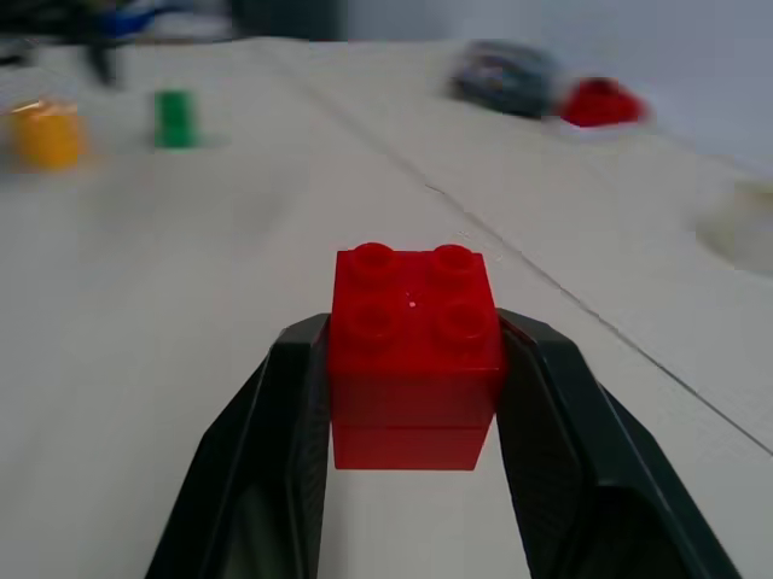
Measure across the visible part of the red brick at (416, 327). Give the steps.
Real size ≈ 4.7 cm
Endpoints: (416, 251), (416, 469)
Apparent size = 469 − 251 = 218 px
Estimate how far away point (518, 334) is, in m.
0.08
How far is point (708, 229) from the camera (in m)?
0.39
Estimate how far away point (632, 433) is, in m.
0.06
